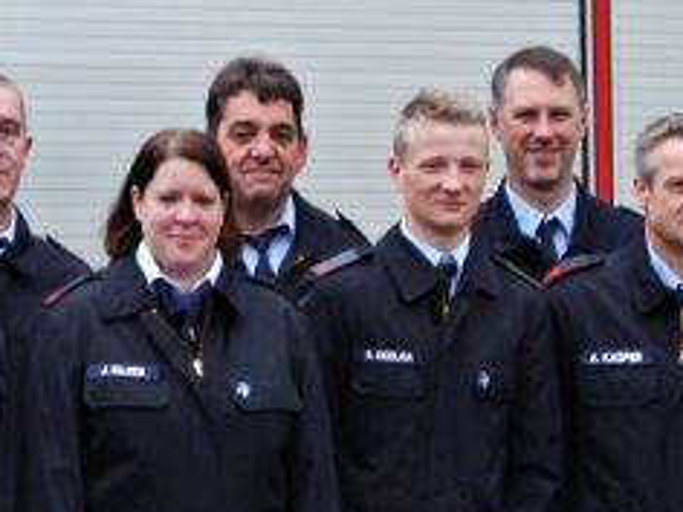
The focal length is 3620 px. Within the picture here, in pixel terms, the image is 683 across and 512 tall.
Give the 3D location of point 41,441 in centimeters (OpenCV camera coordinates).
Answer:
(-57, 35, 691)

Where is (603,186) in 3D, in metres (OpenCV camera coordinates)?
(0.61, -0.16, 8.55)

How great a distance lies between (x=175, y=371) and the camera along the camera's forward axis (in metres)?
6.97

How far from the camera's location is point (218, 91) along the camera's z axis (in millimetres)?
7540

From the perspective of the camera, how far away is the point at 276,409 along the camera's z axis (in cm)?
700

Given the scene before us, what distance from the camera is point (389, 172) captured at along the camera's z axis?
836 cm

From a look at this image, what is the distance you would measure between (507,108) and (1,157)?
1.20 m

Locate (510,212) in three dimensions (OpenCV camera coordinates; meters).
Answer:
(0.36, -0.09, 7.88)

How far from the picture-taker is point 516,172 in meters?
7.86

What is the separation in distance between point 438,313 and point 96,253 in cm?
98

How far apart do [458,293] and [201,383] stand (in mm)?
676

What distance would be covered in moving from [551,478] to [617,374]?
0.87 feet

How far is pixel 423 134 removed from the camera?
7.34 m

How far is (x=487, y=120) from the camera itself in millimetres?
8107

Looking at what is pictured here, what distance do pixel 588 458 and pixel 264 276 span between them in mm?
769

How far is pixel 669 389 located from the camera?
298 inches

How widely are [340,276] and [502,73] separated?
2.48 feet

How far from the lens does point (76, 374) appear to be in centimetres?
696
